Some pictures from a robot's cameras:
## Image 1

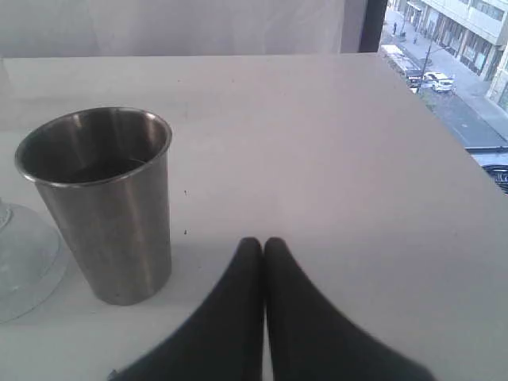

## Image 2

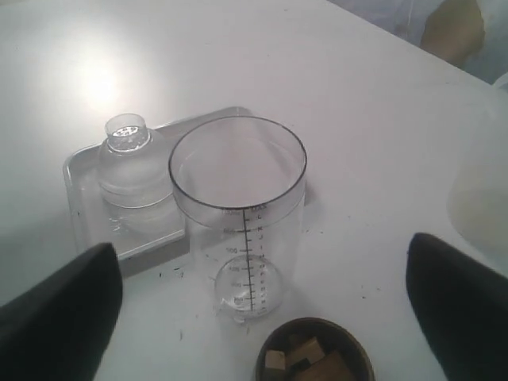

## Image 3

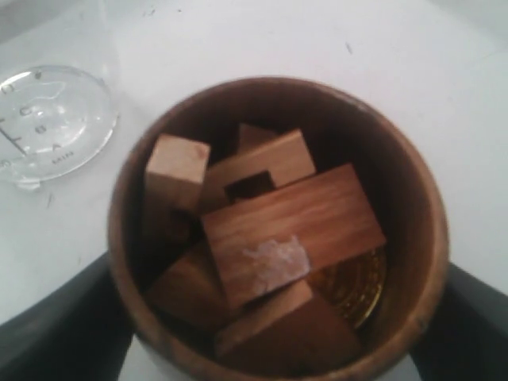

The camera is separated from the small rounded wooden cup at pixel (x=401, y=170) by 3.8 inches.
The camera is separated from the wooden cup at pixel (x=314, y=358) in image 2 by 9.6 inches.
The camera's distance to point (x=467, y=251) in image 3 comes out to 6.3 inches.
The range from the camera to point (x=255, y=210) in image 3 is 3.6 inches.
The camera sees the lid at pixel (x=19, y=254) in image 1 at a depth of 11.6 inches.
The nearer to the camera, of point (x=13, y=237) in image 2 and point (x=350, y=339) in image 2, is point (x=350, y=339) in image 2.
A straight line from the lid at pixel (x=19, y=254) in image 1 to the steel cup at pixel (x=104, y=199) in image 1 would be 4.9 inches long.
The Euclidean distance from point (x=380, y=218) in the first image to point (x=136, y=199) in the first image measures 9.6 inches.
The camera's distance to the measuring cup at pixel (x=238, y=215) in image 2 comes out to 8.8 inches.
